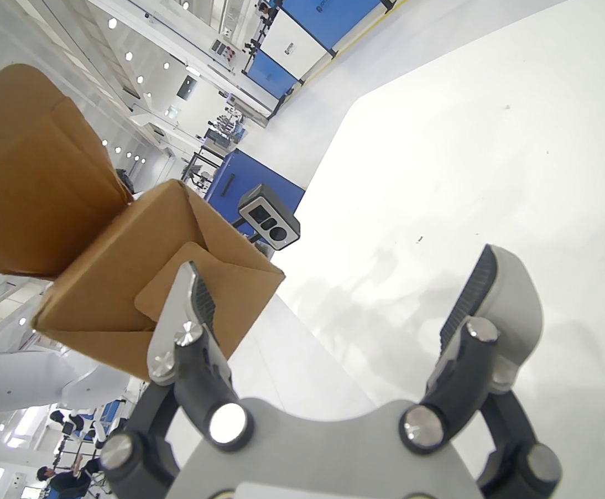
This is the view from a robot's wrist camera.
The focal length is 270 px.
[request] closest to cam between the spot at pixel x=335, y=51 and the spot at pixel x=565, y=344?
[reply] spot at pixel x=565, y=344
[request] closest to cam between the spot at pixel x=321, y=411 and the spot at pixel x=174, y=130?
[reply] spot at pixel x=321, y=411
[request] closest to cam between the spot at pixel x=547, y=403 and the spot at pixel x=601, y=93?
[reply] spot at pixel x=547, y=403
